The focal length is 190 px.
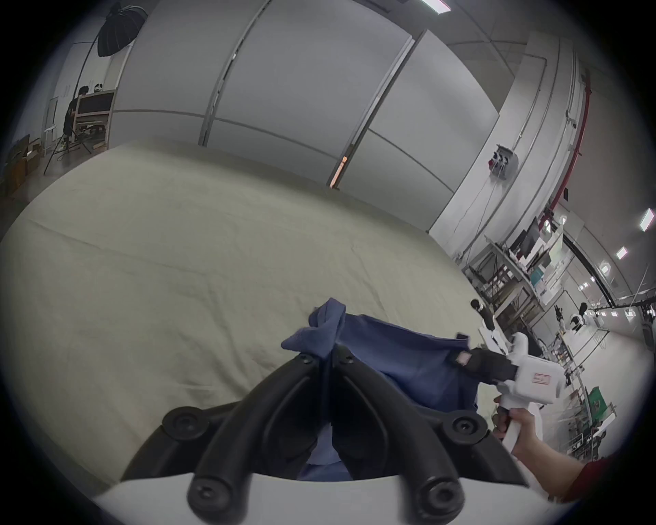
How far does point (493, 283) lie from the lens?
2116 mm

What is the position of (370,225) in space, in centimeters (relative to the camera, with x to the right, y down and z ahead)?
(18.0, -15.9, 80.0)

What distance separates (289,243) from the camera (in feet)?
1.457

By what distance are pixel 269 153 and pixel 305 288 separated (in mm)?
1184

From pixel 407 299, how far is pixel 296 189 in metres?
0.575

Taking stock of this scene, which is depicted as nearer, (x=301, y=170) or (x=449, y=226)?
(x=301, y=170)

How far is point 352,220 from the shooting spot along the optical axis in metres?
0.741

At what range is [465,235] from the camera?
2074mm

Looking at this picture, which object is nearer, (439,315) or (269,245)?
(269,245)

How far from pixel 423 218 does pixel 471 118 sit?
1157 millimetres

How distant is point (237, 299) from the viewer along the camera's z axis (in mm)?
278

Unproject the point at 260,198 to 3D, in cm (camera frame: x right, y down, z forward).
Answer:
(-20.5, -19.6, 54.2)

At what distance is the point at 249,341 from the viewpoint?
0.242 m

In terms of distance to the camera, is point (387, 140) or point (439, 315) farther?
point (387, 140)

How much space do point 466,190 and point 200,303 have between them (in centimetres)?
278.7

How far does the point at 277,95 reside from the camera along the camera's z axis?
90.0 cm

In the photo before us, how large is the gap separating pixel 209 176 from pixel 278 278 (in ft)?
1.467

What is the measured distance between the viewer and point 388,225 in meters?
0.943

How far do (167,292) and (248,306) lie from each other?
5.10 inches

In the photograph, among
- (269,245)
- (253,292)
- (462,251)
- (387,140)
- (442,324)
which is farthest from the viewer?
(462,251)

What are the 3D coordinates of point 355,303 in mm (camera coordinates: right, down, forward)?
(58, 85, 401)

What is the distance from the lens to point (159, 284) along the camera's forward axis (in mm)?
219

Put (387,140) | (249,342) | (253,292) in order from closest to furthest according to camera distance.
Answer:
(249,342) < (253,292) < (387,140)
